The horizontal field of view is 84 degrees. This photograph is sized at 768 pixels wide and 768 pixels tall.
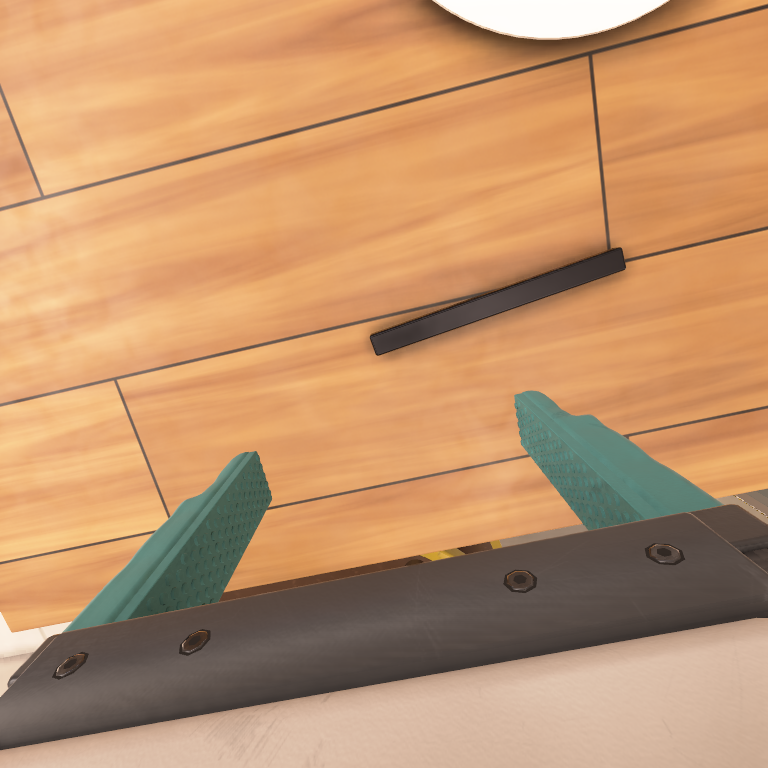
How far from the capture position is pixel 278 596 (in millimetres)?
72

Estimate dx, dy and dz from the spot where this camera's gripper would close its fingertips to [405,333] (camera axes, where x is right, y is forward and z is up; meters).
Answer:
(0.013, 0.116, 0.063)

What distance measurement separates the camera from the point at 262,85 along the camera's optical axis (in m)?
0.273

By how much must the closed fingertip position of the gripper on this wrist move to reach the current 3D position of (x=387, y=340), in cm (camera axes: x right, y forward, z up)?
(0.0, 11.8, 5.8)

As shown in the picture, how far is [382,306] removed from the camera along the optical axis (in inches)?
12.06

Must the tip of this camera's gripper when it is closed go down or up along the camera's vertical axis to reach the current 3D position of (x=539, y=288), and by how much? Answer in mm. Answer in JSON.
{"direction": "up", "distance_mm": 93}

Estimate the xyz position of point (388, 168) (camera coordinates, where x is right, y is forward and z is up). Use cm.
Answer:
(0.3, 28.4, 14.3)

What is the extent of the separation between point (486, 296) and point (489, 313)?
0.47 inches

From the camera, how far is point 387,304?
306 mm

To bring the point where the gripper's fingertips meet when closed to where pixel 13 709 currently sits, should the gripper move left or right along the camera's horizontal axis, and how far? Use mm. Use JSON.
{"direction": "left", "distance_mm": 55}

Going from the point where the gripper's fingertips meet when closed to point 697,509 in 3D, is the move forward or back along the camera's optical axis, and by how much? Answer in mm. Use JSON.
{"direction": "back", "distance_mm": 100}

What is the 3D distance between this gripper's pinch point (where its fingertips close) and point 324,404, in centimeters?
15.0

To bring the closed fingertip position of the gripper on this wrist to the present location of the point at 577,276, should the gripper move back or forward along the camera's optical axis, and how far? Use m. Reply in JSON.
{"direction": "forward", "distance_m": 0.105}

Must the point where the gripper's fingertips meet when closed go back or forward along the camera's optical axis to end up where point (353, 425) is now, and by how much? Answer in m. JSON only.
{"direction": "forward", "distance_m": 0.145}

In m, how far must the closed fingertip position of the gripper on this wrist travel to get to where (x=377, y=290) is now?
0.153

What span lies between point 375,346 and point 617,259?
0.173 m

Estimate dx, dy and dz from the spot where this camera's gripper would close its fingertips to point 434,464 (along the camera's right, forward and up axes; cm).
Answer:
(3.8, 15.2, -3.6)

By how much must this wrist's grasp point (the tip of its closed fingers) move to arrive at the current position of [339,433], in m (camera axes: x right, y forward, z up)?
(-0.037, 0.147, -0.011)

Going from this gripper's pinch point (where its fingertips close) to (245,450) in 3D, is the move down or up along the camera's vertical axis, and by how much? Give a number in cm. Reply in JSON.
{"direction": "down", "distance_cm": 2.5}
